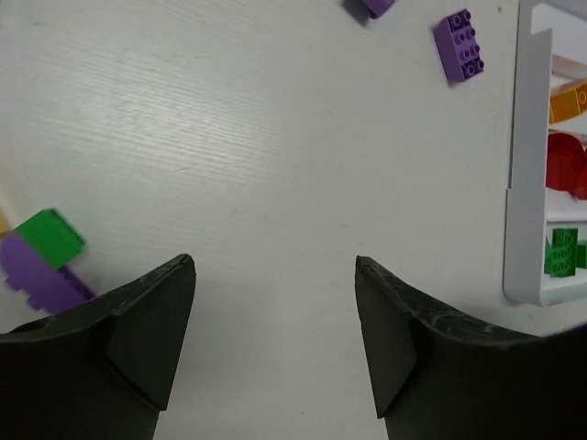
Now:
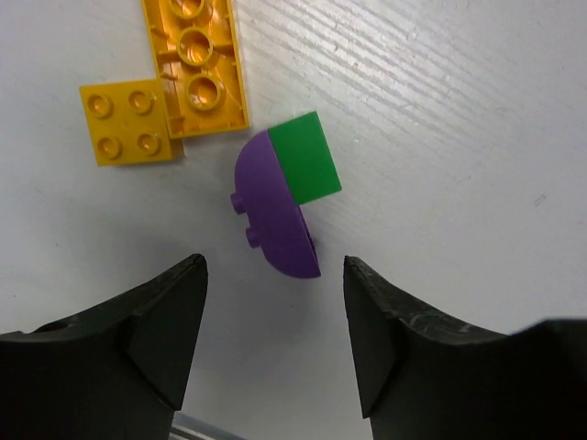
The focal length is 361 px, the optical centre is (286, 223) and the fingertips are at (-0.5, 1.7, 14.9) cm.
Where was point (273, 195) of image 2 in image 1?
[37, 269]
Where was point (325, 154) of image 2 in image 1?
[65, 231]
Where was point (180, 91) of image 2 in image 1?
out of view
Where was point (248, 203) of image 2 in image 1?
[20, 282]
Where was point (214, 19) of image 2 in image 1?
out of view
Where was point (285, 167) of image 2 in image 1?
[39, 248]
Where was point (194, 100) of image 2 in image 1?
out of view
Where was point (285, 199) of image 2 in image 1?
[47, 270]
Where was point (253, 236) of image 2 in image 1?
[35, 302]
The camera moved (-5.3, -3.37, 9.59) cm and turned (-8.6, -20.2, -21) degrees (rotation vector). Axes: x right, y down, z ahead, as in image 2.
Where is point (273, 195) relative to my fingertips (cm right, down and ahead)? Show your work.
Match in image 1: (37, 269)
Lens distortion: small
Corrected for the turn = (37, 269) rotated by (8.6, 20.2, 21) degrees = (199, 155)
Parallax in x = 199 - 273 = -74 px
Pixels from centre = 199 - 286 = -87 px
Depth = (focal length * move right - pixels from centre * move ahead) / parallax = (361 * (-5.3) - (-87) * 9.59) / (-74) = (-1913.3 - (-834.33)) / (-74) = -1078.97 / (-74) = 14.6 cm
Right of the camera = (x - centre x) * depth / focal length = (273 - 286) * 14.6 / 361 = -0.5 cm
Down from the camera = (y - centre y) * depth / focal length = (195 - 223) * 14.6 / 361 = -1.1 cm
From the fingertips = (right, down, depth) - fingertips = (-0.5, -1.1, 14.6) - (-0.5, 1.7, 14.9) = (0.0, -2.8, -0.3) cm
Between the fingers? no
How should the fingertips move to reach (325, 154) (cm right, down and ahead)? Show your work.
Match in image 1: (65, 231)
Lens distortion: small
Corrected for the turn = (65, 231) rotated by (8.6, 20.2, 21) degrees = (228, 130)
Parallax in x = 228 - 325 = -97 px
Pixels from centre = 228 - 286 = -58 px
Depth = (focal length * move right - pixels from centre * move ahead) / parallax = (361 * (-5.3) - (-58) * 9.59) / (-97) = (-1913.3 - (-556.22)) / (-97) = -1357.08 / (-97) = 14.0 cm
Right of the camera = (x - centre x) * depth / focal length = (325 - 286) * 14.0 / 361 = 1.5 cm
Down from the camera = (y - centre y) * depth / focal length = (154 - 223) * 14.0 / 361 = -2.7 cm
From the fingertips = (right, down, depth) - fingertips = (1.5, -2.7, 14.0) - (-0.5, 1.7, 14.9) = (2.0, -4.4, -0.9) cm
Between the fingers? no
